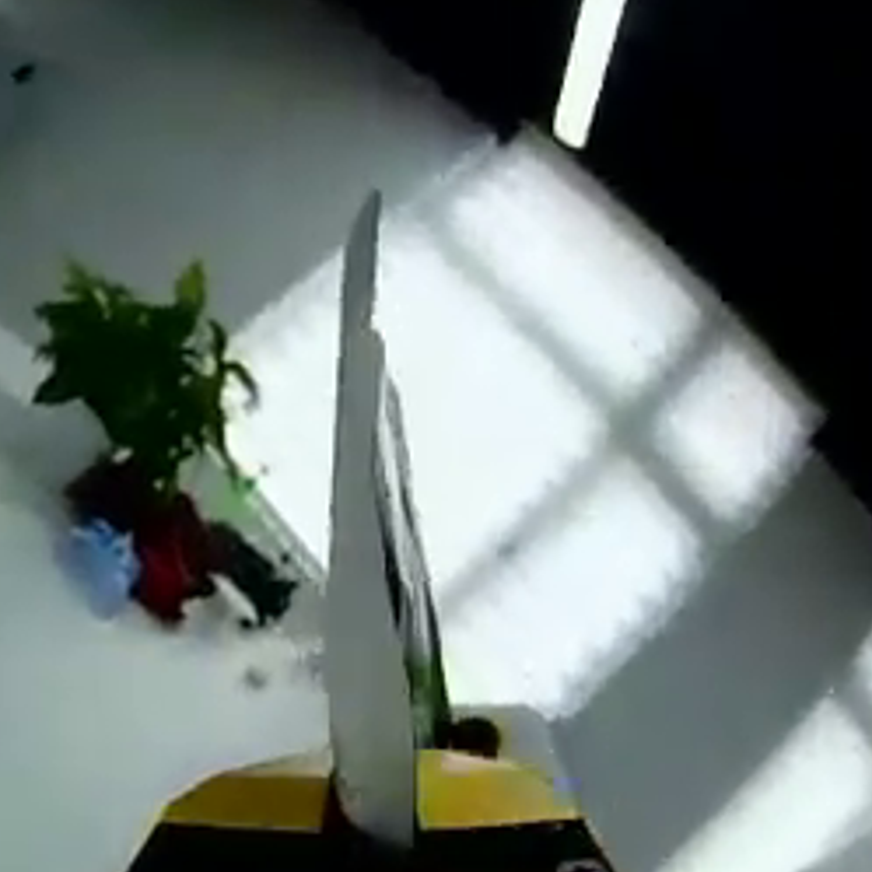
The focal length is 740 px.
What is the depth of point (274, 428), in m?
2.50
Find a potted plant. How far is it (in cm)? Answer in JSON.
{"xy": [152, 369], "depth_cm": 106.2}
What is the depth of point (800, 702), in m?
2.15
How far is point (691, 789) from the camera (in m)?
2.09
